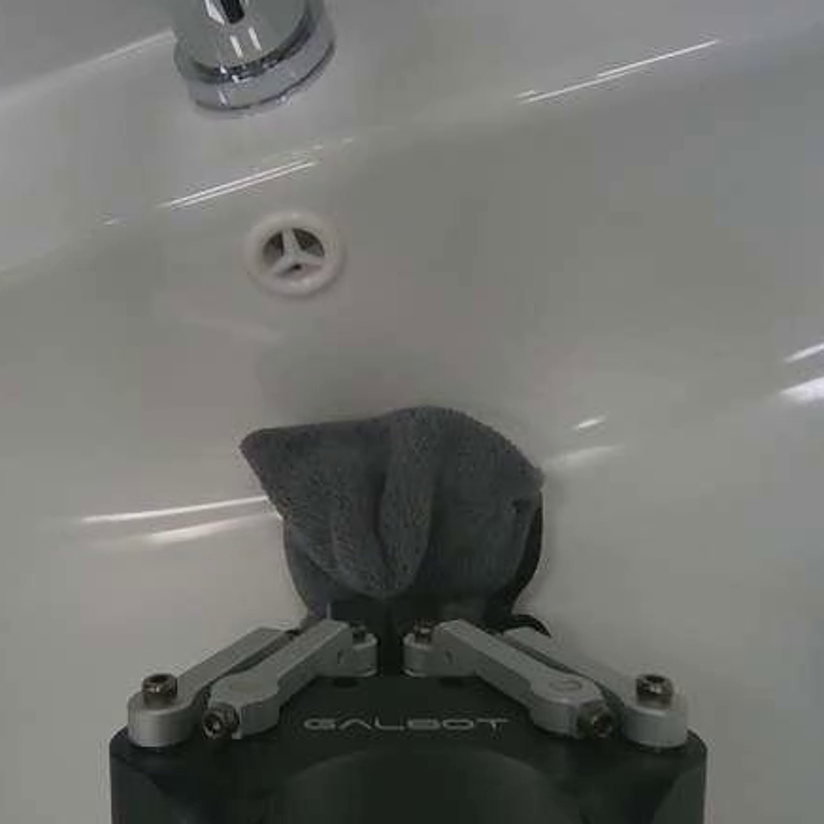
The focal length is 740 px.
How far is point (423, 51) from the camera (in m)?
0.21
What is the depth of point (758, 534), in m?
0.22
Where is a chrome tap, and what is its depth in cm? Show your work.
Position in the image: (244, 34)
Opposite edges: (174, 48), (332, 48)
Size in pixels = 332 - 174 = 158 px
Real size ~ 4.7 cm
Distance = focal length * real size / size in pixels = 740 * 4.7 / 158 = 22.0 cm
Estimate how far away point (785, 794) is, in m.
0.19
